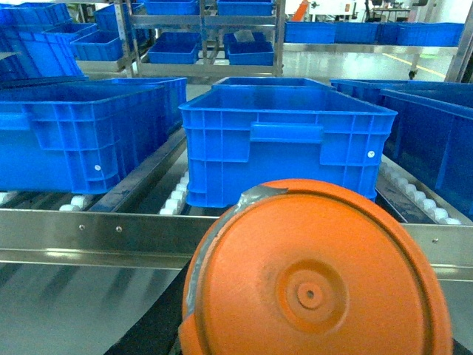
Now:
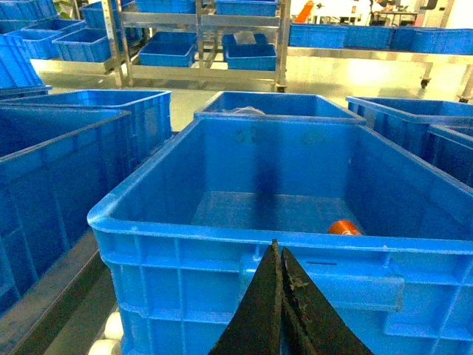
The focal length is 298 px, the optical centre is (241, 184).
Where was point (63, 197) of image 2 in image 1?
[134, 132]
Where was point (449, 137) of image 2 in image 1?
[392, 95]
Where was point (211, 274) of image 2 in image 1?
[237, 133]
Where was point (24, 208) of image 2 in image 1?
[119, 130]
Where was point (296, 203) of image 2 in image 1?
hidden
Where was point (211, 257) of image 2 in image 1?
[236, 123]
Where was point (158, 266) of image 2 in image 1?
[212, 128]
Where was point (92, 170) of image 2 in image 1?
[145, 120]
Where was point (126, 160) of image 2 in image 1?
[162, 121]
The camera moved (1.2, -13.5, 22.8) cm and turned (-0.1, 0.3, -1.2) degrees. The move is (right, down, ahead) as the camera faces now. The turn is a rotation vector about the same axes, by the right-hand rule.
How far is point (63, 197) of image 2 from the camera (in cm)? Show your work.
In image 1: (134, 132)
Lens distortion: small
Without the rotation = (134, 132) rotated by (0.1, -0.3, 1.2) degrees = (133, 129)
Disparity in x = 133 - 63 = 70 px
Pixels from centre = 133 - 241 = -108 px
Depth = (focal length * move right - pixels from centre * move ahead) / disparity = (298 * 1.2 - (-108) * 22.8) / 70 = (357.6 - (-2462.4)) / 70 = 2820 / 70 = 40.3 cm
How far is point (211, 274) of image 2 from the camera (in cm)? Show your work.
In image 1: (237, 133)
Lens distortion: small
Without the rotation = (237, 133) rotated by (0.1, -0.3, 1.2) degrees = (237, 132)
Disparity in y = 132 - 274 = -142 px
Pixels from centre = 132 - 184 = -52 px
Depth = (focal length * move down - pixels from centre * move ahead) / disparity = (298 * (-13.5) - (-52) * 22.8) / (-142) = (-4023 - (-1185.6)) / (-142) = -2837.4 / (-142) = 20.0 cm
